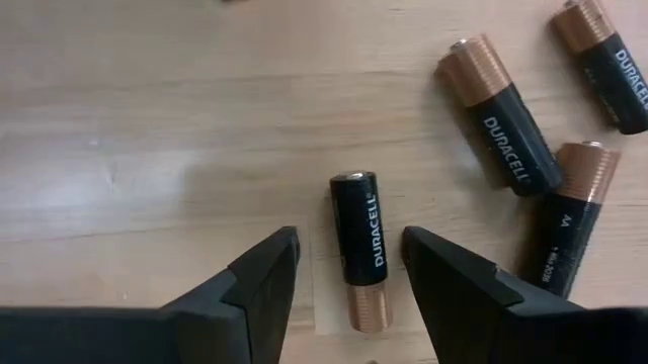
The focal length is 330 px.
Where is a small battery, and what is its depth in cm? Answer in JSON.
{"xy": [354, 187], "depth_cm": 8.8}
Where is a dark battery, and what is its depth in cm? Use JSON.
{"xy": [570, 207], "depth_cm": 9.0}
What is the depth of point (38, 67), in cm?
9.0
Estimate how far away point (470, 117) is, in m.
0.09
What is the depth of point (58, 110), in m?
0.09
